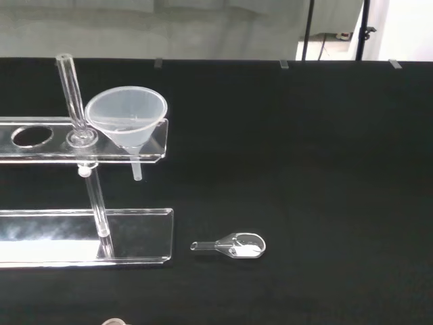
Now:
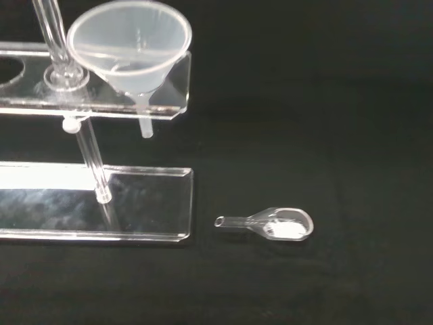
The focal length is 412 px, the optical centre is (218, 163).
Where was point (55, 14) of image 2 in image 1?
[77, 96]
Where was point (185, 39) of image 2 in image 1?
[163, 110]
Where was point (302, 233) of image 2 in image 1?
[258, 251]
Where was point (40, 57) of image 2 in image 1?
[63, 126]
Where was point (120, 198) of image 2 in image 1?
[116, 233]
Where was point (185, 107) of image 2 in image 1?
[163, 154]
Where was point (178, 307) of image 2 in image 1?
[162, 310]
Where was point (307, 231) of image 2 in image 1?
[261, 250]
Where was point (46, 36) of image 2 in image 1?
[70, 111]
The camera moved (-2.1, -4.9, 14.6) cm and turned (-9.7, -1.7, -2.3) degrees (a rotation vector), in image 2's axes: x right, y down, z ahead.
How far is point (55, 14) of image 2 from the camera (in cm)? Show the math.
Same point in image 1: (77, 96)
Lens distortion: small
Corrected for the turn = (77, 96) rotated by (9.7, 1.7, 2.3) degrees = (89, 17)
Parallax in x = 89 - 55 = 34 px
Pixels from centre = 89 - 218 = -129 px
Depth = (focal length · move right - pixels from centre · move ahead) / parallax = (412 · (-2.1) - (-129) · 14.6) / 34 = (-865.2 - (-1883.4)) / 34 = 1018.2 / 34 = 29.9 cm
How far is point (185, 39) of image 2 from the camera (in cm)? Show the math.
Same point in image 1: (163, 110)
Lens distortion: small
Corrected for the turn = (163, 110) rotated by (9.7, 1.7, 2.3) degrees = (177, 35)
Parallax in x = 177 - 185 = -8 px, too small to triangulate
Estimated depth ≈ 30.7 cm
